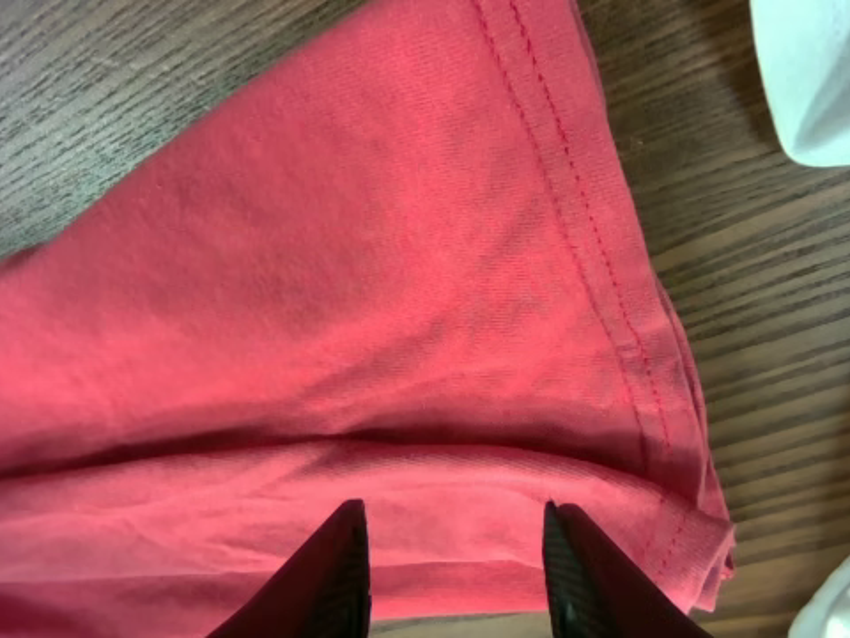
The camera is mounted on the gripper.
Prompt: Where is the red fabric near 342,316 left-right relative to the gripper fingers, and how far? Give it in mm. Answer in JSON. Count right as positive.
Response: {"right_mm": -33}

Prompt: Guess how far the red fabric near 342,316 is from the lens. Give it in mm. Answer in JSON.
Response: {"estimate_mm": 150}

